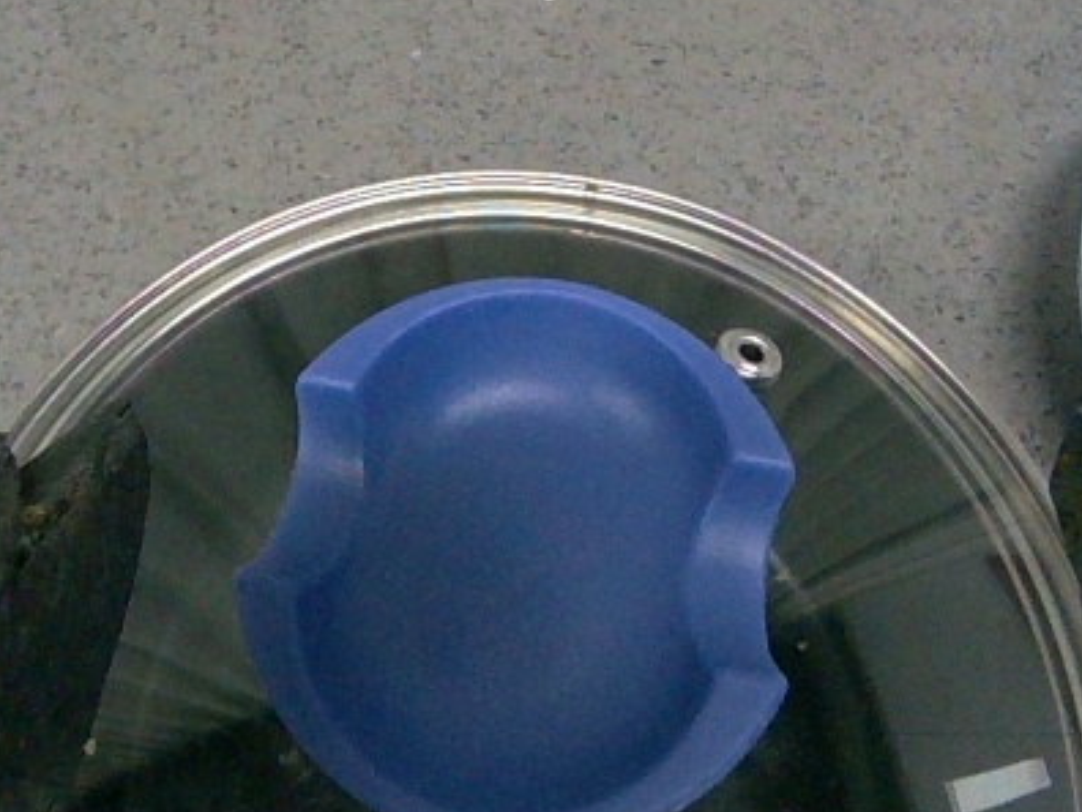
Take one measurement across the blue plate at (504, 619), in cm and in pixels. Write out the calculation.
Real span ≈ 5.1 cm
Opposite edges: (256, 558), (766, 572)
Apparent span = sqrt((766 - 256)^2 + (572 - 558)^2) = 510 px
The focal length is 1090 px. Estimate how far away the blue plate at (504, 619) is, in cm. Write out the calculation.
Distance = focal length * real span / apparent span = 1090 * 5.1 / 510 = 10.9 cm
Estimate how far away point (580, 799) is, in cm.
9.7
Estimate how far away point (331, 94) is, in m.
0.329
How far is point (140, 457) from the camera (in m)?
0.099
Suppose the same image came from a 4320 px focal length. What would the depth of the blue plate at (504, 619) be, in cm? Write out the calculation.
Distance = focal length * real span / apparent span = 4320 * 5.1 / 510 = 43.2 cm
